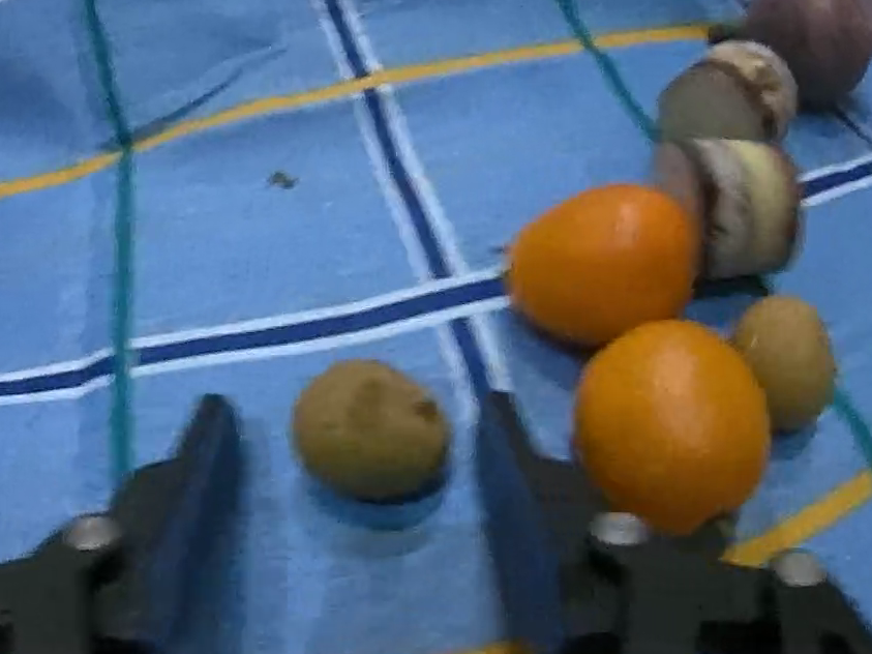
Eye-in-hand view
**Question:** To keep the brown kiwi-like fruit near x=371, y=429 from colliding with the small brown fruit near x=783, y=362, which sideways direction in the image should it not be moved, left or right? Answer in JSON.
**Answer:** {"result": "right"}

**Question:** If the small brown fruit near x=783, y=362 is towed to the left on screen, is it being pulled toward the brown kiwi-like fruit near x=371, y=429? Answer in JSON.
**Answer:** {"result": "yes"}

